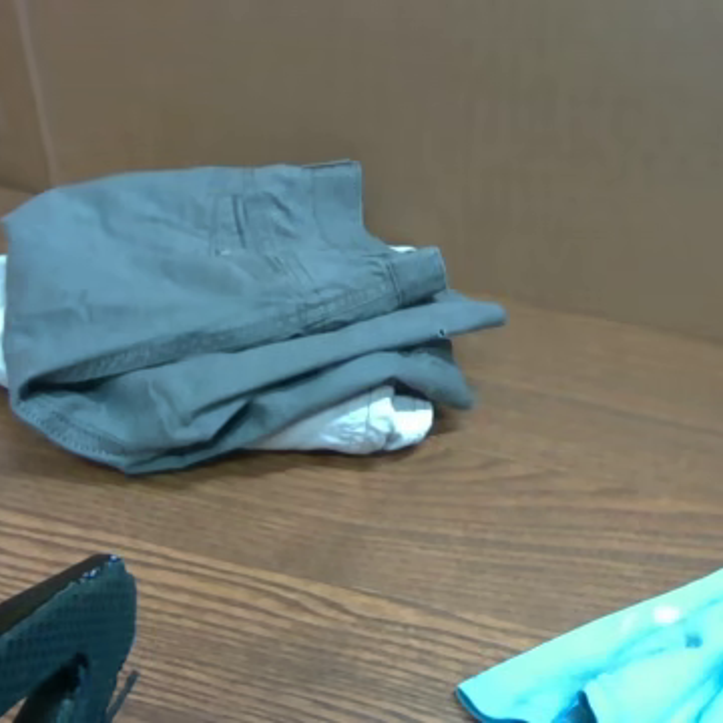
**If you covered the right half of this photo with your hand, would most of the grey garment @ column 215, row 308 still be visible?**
yes

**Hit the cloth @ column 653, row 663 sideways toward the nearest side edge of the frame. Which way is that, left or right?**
right

